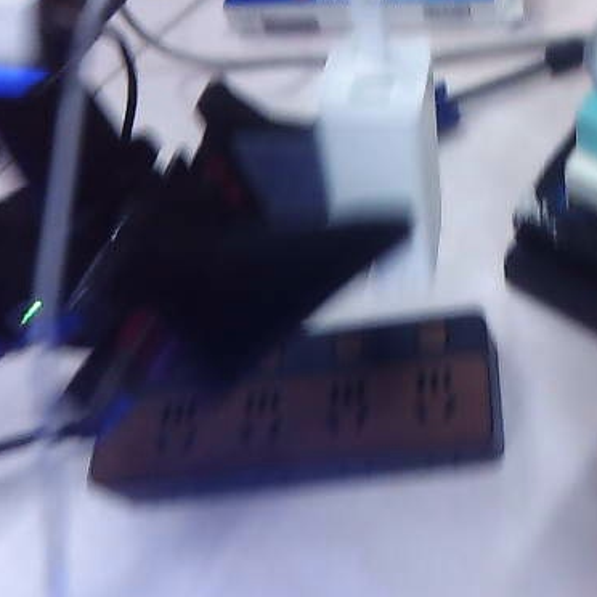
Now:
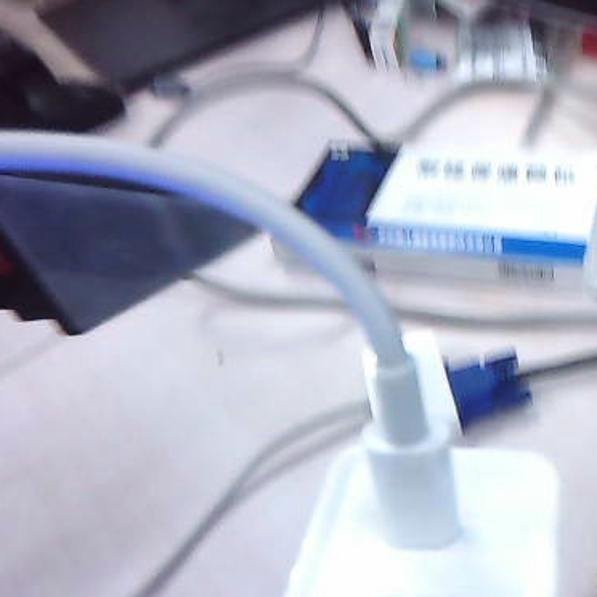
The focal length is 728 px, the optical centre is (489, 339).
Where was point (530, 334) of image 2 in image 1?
[456, 67]
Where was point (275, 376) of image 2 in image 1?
hidden
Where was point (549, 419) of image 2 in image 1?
[476, 135]
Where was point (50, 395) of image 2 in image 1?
hidden
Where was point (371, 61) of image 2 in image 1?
out of view
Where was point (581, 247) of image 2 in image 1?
out of view
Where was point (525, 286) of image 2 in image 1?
[449, 26]
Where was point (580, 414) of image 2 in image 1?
[499, 126]
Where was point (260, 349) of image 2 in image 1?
hidden
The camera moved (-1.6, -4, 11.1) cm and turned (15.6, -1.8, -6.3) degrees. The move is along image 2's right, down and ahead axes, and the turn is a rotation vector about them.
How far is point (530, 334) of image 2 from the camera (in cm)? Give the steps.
Same point in image 1: (456, 67)
Lens distortion: small
Corrected for the turn = (456, 67) rotated by (-15.6, 1.8, 6.3) degrees = (498, 276)
Shift in y = 276 - 334 = -58 px
Pixels from centre = 276 - 339 = -63 px
Depth = (focal length · move down - pixels from centre · move ahead) / shift = (728 · (-4) - (-63) · 11.1) / (-58) = (-2912 - (-699.3)) / (-58) = -2212.7 / (-58) = 38.1 cm
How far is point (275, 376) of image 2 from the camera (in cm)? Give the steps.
Same point in image 1: hidden, so can't triangulate
Depth by eye ≈ 38.9 cm
